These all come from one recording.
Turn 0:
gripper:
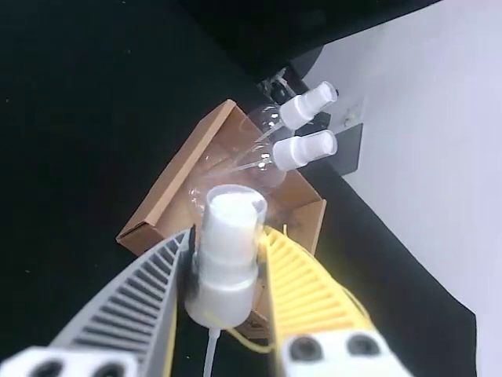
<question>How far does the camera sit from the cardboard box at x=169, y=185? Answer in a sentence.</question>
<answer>The image puts the cardboard box at x=169, y=185 at a depth of 25.8 cm.</answer>
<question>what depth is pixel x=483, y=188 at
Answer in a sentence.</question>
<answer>Pixel x=483, y=188 appears at a camera distance of 88.9 cm.</answer>
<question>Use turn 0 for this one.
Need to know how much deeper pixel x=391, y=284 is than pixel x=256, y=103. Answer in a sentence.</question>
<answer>The range offset of pixel x=391, y=284 beyond pixel x=256, y=103 is 8.6 cm.</answer>
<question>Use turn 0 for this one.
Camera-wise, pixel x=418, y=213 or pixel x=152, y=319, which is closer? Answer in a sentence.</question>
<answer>Checking pixel x=418, y=213 against pixel x=152, y=319, the one with less depth is pixel x=152, y=319.</answer>
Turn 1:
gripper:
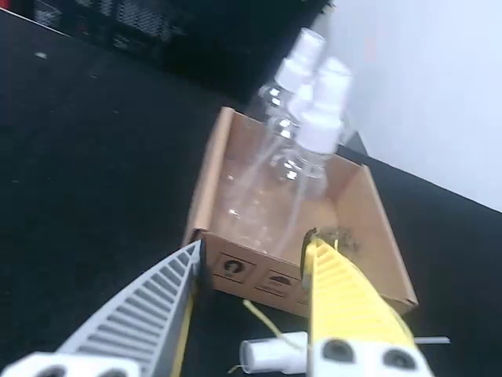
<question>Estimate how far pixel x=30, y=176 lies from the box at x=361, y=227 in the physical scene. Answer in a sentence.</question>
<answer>From the box at x=361, y=227 to pixel x=30, y=176 it is 26.0 cm.</answer>
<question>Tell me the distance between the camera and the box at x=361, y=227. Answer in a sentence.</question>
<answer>The estimated depth of the box at x=361, y=227 from the camera is 31.3 cm.</answer>
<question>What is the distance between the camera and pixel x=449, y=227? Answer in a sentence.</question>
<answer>Relative to the camera, pixel x=449, y=227 sits at a depth of 43.9 cm.</answer>
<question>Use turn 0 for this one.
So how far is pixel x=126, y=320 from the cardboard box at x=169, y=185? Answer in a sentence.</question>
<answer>Pixel x=126, y=320 and the cardboard box at x=169, y=185 sit about 17.8 cm from each other.</answer>
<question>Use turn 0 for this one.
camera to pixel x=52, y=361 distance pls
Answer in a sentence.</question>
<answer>Pixel x=52, y=361 has a depth from the camera of 6.9 cm.</answer>
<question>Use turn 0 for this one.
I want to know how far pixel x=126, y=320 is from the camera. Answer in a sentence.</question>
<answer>The distance from the camera to pixel x=126, y=320 is 8.6 cm.</answer>
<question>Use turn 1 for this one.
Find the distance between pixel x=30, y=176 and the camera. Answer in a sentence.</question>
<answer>From the lens, pixel x=30, y=176 is about 24.0 cm away.</answer>
